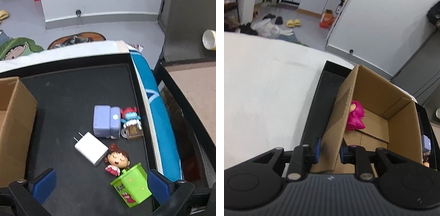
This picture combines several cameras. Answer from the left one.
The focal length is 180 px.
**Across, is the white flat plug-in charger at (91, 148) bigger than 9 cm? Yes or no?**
No.

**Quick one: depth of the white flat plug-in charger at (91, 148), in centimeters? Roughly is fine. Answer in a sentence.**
The z-distance from the camera to the white flat plug-in charger at (91, 148) is 30 cm.

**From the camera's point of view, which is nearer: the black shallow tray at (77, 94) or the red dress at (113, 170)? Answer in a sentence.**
Of the black shallow tray at (77, 94) and the red dress at (113, 170), the shallower in depth is the red dress.

